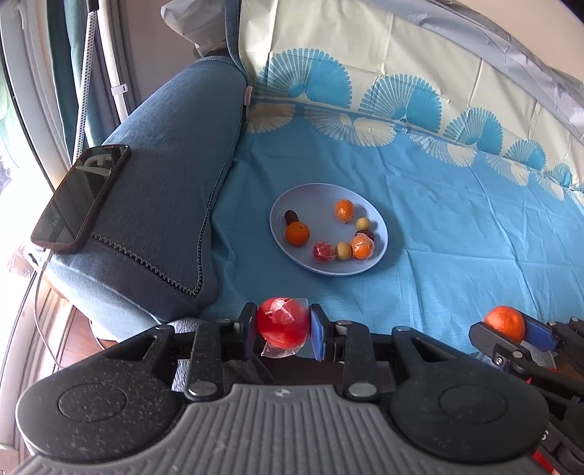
If the gripper always grabs whichever remaining object is closest to the camera, would it grab the red fruit at (x=283, y=320) later than the small yellow-brown fruit at (x=343, y=249)? No.
Towing the red fruit at (x=283, y=320) and the small yellow-brown fruit at (x=343, y=249) away from the lens together, is the small yellow-brown fruit at (x=343, y=249) the trailing one? No.
